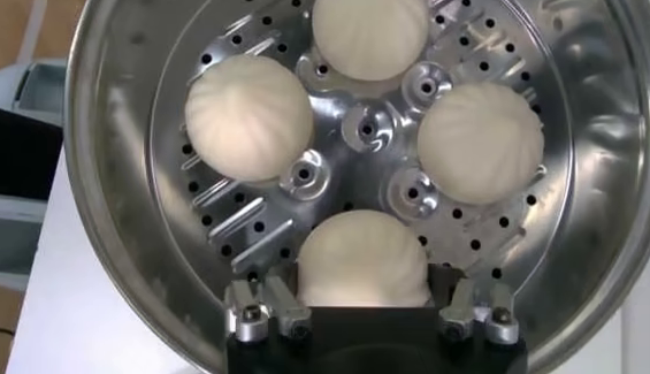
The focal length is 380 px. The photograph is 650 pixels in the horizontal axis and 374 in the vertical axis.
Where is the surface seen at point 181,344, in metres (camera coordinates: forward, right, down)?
(0.173, -0.064, 0.071)

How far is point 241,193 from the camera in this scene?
0.25 meters

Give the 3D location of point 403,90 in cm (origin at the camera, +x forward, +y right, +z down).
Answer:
(25.7, 5.4, -6.7)

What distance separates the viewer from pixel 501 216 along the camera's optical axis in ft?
0.80

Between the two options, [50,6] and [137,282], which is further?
[50,6]

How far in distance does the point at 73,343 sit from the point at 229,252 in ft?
0.81

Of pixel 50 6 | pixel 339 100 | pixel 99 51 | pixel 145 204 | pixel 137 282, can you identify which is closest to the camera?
pixel 137 282

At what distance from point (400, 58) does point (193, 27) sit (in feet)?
0.46

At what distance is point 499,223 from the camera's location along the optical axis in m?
0.24

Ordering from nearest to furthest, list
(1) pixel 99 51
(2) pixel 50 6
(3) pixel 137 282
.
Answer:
(3) pixel 137 282 < (1) pixel 99 51 < (2) pixel 50 6

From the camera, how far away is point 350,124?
0.26 metres

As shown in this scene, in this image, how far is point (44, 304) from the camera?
0.38 metres

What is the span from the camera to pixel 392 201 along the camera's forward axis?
248 mm

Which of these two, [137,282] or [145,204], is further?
[145,204]

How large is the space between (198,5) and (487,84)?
19.5cm

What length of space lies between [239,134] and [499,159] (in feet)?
0.48

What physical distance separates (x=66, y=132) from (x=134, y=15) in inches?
3.02

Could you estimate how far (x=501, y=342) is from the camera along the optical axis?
141 millimetres

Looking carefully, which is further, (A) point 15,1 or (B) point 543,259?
(A) point 15,1

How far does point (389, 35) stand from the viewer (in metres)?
0.23

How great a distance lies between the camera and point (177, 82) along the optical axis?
0.839 ft

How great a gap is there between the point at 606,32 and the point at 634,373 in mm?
347

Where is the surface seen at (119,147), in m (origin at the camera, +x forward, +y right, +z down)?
(0.211, -0.112, -0.021)
